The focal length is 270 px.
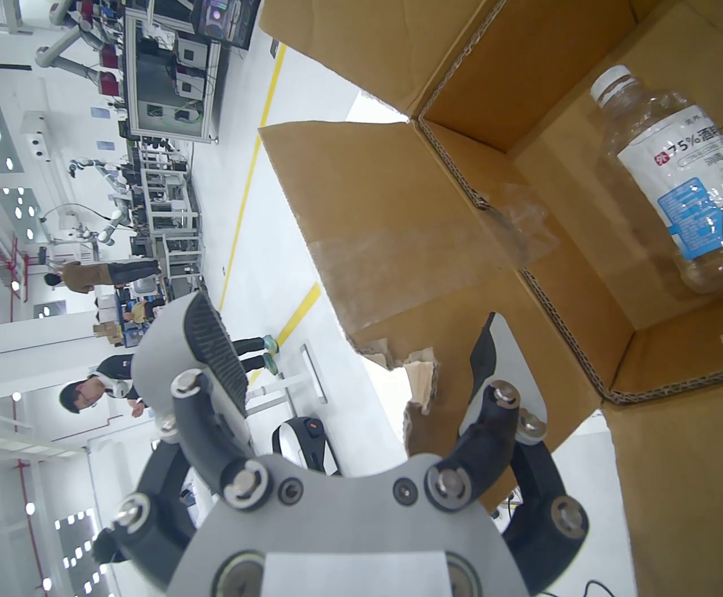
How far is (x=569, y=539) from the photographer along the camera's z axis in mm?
59

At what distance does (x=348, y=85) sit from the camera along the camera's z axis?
4.265ft

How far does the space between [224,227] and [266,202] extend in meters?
1.33

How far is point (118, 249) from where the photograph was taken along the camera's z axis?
4.61 metres

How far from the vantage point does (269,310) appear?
251.8 cm

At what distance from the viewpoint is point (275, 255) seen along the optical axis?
2.24m

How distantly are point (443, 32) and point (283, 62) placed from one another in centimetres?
216.8

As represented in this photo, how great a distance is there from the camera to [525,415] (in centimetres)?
8.0

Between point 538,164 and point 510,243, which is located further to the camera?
point 538,164

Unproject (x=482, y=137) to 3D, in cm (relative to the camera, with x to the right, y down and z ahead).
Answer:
(12.5, -15.7, 25.1)

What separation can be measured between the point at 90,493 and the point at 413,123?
24.291ft

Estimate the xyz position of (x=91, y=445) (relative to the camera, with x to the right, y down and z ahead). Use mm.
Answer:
(-4890, 2701, 4685)

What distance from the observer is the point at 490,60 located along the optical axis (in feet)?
0.58

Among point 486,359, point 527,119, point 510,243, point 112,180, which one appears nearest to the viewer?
point 486,359

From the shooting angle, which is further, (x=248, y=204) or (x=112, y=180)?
(x=112, y=180)

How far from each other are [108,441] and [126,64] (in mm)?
6098

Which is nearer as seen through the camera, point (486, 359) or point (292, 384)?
point (486, 359)

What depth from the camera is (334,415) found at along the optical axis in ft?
6.16

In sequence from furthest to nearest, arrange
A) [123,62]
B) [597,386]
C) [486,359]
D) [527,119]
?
[123,62] > [527,119] > [597,386] > [486,359]

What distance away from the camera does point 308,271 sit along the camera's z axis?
186.7 cm

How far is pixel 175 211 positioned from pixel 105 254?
176.1 cm

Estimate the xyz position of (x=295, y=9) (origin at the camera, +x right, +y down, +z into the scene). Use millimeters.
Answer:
(-35, -179, 153)
